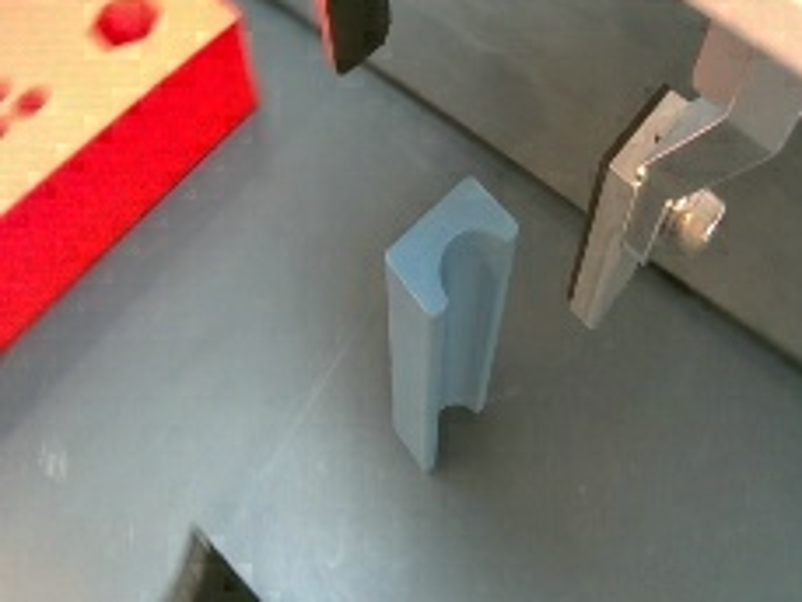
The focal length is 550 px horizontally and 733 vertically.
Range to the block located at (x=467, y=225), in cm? Around 17.4 cm.
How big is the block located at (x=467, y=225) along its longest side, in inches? 4.1 in end to end.
